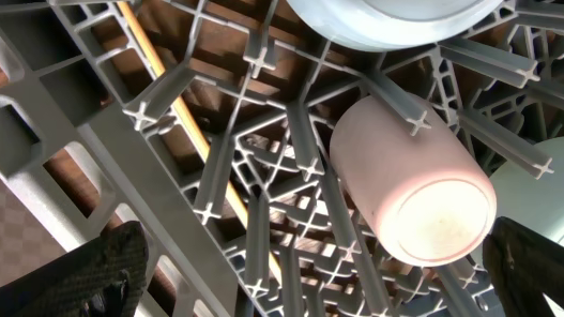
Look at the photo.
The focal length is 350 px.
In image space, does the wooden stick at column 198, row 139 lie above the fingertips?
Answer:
yes
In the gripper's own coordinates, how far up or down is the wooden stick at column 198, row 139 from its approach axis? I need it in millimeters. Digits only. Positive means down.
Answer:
33
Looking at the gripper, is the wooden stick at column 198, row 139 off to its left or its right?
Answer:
left
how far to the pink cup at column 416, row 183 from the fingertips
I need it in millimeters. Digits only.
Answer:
72
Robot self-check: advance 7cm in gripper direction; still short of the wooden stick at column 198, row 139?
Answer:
yes
